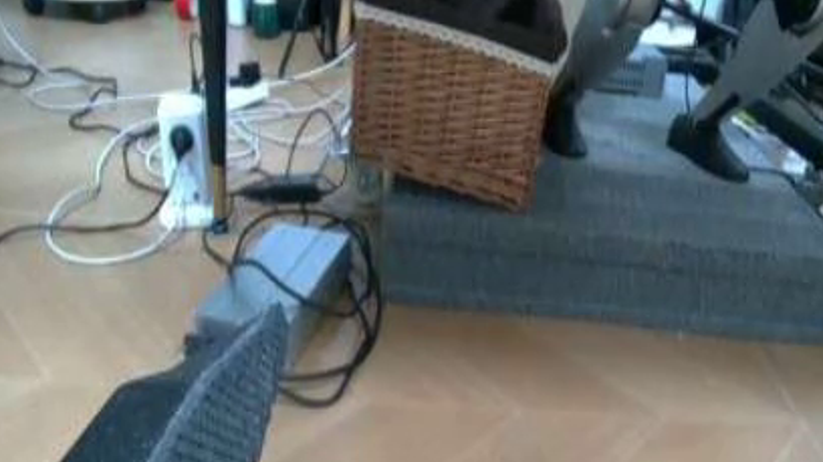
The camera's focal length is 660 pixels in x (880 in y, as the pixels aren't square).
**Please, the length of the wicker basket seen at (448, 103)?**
Approx. 0.286 meters.

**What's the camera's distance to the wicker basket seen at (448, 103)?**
Approx. 0.986 meters.

